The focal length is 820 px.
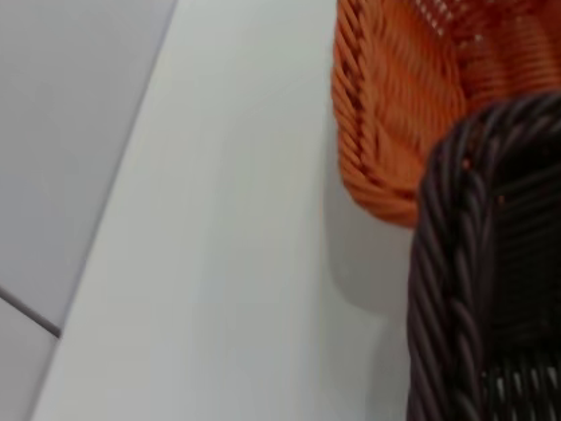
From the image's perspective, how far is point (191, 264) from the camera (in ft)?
1.410

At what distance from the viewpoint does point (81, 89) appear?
0.454 metres

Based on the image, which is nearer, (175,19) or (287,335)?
(287,335)

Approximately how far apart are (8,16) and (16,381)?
0.602ft

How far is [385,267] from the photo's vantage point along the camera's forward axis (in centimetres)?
39.0

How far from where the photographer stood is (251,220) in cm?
43.0

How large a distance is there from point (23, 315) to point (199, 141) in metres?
0.141

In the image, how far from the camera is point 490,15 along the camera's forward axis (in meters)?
0.446

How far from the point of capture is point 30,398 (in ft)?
1.366

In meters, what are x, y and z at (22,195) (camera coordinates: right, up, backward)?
(-0.131, 0.008, -0.409)

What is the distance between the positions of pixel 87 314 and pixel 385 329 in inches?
6.49

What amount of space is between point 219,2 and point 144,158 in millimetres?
123

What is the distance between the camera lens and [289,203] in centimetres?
42.7

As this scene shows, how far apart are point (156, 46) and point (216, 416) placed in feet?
0.844

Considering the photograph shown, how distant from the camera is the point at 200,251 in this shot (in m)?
0.432

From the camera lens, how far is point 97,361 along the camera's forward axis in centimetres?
42.0

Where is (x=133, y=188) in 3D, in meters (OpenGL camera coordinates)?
(-0.086, 0.013, -0.475)

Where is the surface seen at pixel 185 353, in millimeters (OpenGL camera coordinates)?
(-47, -71, -402)

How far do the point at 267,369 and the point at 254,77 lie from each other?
0.186 m
